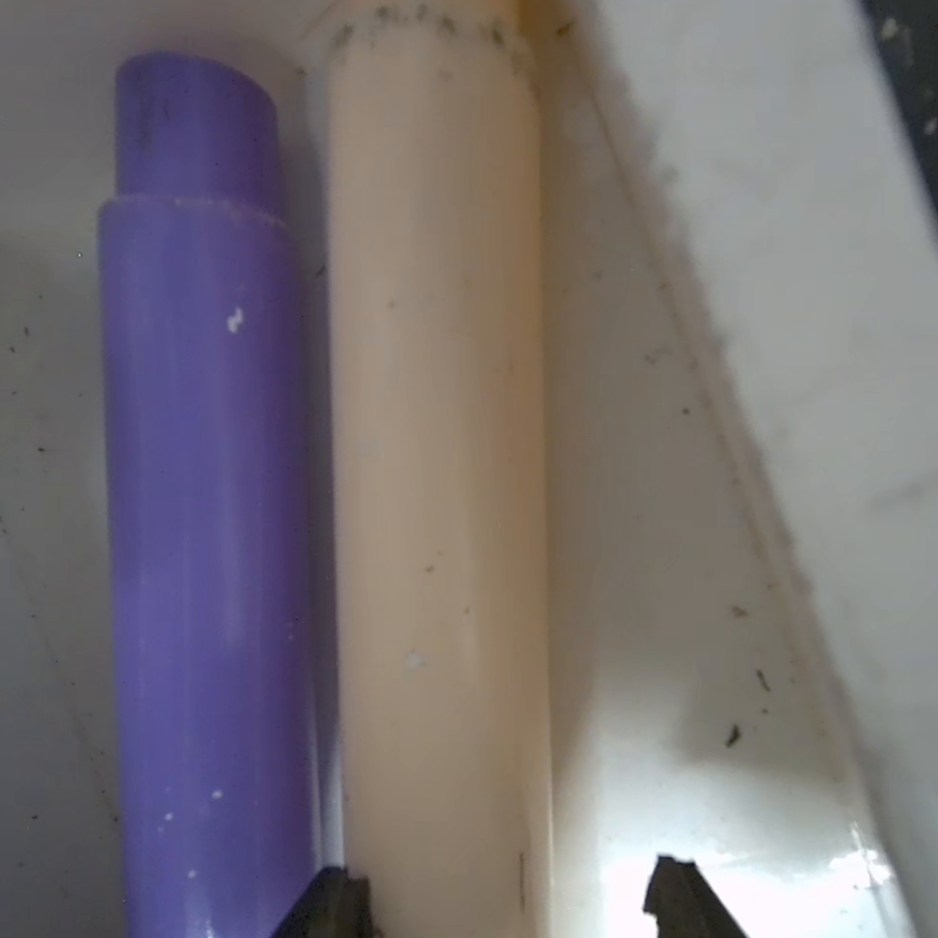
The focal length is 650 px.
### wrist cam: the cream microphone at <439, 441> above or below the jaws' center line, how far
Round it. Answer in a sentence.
In the gripper's frame, the cream microphone at <439, 441> sits relative to its pointing line, up or down, at 6 centimeters up.

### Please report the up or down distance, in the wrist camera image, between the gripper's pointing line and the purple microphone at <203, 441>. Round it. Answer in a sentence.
The gripper's vertical error to the purple microphone at <203, 441>, expressed in its own frame, is 5 centimeters up.

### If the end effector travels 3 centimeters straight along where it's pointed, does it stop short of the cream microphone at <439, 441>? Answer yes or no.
no

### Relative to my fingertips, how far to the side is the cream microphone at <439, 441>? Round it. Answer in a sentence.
Relative to the jaws, the side-to-side position of the cream microphone at <439, 441> is 1 centimeter to the left.

